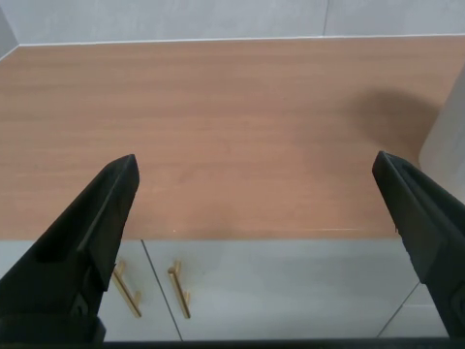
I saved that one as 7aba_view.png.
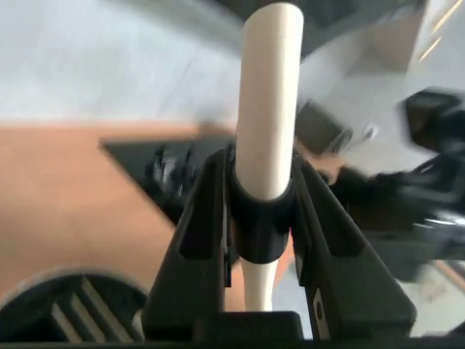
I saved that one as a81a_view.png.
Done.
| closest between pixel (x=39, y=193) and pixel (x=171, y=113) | pixel (x=39, y=193) |
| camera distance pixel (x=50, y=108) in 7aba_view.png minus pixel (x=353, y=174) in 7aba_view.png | 14cm |
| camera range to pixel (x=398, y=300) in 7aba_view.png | 53cm |
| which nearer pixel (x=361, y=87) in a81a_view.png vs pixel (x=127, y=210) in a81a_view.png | pixel (x=127, y=210) in a81a_view.png |
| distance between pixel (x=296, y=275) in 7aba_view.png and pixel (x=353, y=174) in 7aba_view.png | 16cm |
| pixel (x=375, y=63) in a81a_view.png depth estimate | 187cm |
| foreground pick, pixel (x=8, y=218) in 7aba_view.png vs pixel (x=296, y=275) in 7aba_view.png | pixel (x=8, y=218) in 7aba_view.png |
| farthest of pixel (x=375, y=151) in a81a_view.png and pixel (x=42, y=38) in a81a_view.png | pixel (x=375, y=151) in a81a_view.png |
